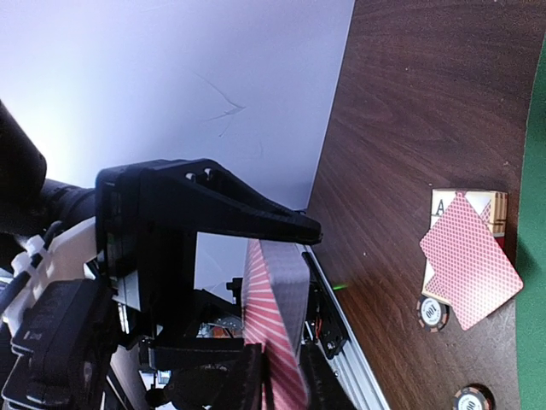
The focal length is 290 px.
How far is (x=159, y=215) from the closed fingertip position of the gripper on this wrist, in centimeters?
7.3

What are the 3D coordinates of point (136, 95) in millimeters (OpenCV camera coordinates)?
(-244, -188, 440)

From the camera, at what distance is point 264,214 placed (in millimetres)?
122

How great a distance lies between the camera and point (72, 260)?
0.327ft

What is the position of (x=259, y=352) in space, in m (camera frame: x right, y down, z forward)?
(-0.005, 0.047, 0.083)

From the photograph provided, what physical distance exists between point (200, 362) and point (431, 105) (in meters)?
0.285

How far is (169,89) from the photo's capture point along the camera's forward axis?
0.447 m

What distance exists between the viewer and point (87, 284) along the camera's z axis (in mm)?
85

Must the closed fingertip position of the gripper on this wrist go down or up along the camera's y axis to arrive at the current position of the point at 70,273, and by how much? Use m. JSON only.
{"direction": "up", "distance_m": 0.025}

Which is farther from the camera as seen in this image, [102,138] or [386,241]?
[102,138]

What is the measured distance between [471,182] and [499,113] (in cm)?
6.2

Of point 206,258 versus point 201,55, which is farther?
point 206,258

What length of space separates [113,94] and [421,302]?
54.7 centimetres

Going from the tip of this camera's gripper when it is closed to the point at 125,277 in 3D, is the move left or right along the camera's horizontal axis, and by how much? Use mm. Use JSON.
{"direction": "left", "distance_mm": 71}

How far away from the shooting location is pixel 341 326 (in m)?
0.383

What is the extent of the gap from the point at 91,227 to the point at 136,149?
428 millimetres

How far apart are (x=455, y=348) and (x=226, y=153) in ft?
1.535

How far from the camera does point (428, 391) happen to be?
21.3 centimetres

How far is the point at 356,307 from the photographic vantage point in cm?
36.3

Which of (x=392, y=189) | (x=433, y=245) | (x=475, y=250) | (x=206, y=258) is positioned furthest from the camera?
(x=206, y=258)

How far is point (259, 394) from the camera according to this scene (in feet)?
0.207

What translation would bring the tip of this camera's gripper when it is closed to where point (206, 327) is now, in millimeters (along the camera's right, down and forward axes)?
(-48, 28, 84)

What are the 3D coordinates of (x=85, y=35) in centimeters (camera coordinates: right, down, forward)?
(-32.6, -28.5, 36.0)

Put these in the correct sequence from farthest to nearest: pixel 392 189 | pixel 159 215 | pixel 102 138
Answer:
pixel 102 138 > pixel 392 189 > pixel 159 215

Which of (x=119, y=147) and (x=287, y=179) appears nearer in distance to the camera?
(x=119, y=147)

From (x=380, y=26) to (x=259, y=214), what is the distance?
33.9cm

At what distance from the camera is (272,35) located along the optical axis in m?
0.426
